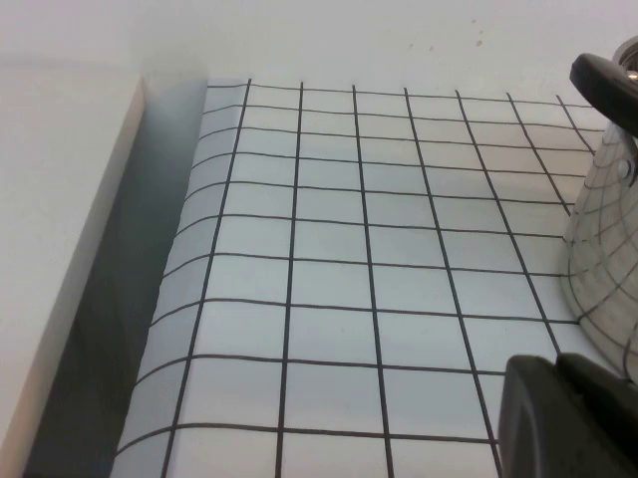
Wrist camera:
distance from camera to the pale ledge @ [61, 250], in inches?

13.8 in.

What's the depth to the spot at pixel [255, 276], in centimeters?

34.4 cm.

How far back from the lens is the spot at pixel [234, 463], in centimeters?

25.5 cm.

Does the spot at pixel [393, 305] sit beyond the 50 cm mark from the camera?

No.

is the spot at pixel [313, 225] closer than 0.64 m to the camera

Yes.

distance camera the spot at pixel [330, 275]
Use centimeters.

34.8 cm.

